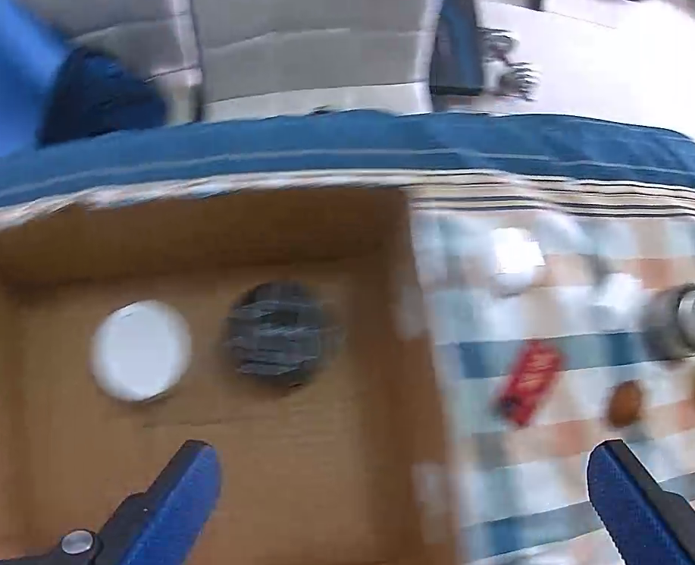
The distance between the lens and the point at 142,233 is 28.3cm.
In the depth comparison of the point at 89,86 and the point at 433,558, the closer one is the point at 433,558.
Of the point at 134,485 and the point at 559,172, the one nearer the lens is the point at 134,485.
